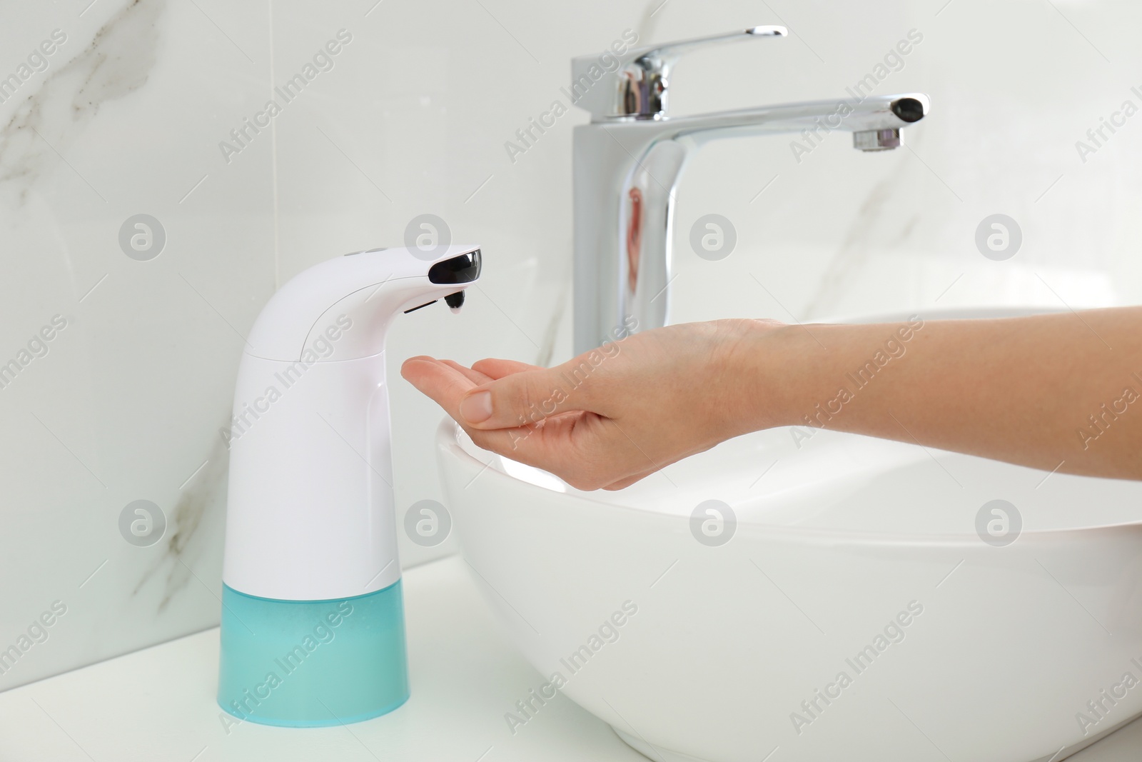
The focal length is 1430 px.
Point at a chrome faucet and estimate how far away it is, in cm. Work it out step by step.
Location: (654, 171)
Edge pixels: (574, 246), (924, 95)
Size in pixels = √((924 − 574)² + (246 − 95)²) = 381 px
Physical size ≈ 17.7 cm
Depth = focal length × physical size / size in pixels = 1430 × 17.7 / 381 = 66.4 cm
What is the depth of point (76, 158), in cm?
56.9
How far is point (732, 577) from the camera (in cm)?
46.8
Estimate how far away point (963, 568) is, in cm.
45.7
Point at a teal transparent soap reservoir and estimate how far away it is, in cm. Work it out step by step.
Location: (312, 658)
Edge pixels: (220, 665), (403, 653)
Size in pixels = √((403 − 220)² + (665 − 653)²) = 183 px
Physical size ≈ 7.1 cm
Depth = focal length × physical size / size in pixels = 1430 × 7.1 / 183 = 55.5 cm
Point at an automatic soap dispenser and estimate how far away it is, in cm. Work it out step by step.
Location: (321, 493)
Edge pixels: (290, 725), (359, 253)
Size in pixels = √((359 − 290)² + (725 − 253)²) = 477 px
Physical size ≈ 18.1 cm
Depth = focal length × physical size / size in pixels = 1430 × 18.1 / 477 = 54.3 cm
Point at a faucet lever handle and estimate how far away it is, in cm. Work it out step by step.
Location: (642, 74)
Edge pixels: (574, 102), (784, 26)
Size in pixels = √((784 − 574)² + (102 − 26)²) = 223 px
Physical size ≈ 10.3 cm
Depth = focal length × physical size / size in pixels = 1430 × 10.3 / 223 = 66.0 cm
